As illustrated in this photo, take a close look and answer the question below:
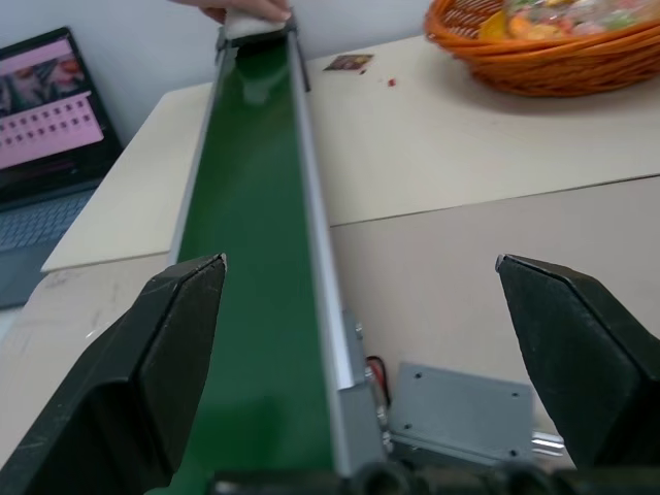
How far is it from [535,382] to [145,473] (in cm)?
7.9

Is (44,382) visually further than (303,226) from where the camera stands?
Yes

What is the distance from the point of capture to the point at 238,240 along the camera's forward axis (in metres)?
0.224

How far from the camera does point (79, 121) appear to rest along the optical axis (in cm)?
63.2

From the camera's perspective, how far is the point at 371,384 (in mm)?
145

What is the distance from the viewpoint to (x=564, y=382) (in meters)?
0.076

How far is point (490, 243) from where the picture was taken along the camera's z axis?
0.273 m

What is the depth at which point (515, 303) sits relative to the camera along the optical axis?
0.096m

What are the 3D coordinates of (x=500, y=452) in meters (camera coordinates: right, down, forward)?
(0.064, 0.076, 0.148)

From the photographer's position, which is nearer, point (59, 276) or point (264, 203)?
point (264, 203)

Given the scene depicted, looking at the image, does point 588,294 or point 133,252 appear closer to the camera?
point 588,294

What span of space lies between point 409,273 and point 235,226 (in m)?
0.117

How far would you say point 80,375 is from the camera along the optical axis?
6.0 centimetres

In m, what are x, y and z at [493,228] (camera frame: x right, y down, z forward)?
(0.116, -0.014, 0.283)

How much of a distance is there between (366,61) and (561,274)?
0.537 m

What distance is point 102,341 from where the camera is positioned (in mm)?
66

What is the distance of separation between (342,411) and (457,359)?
102mm

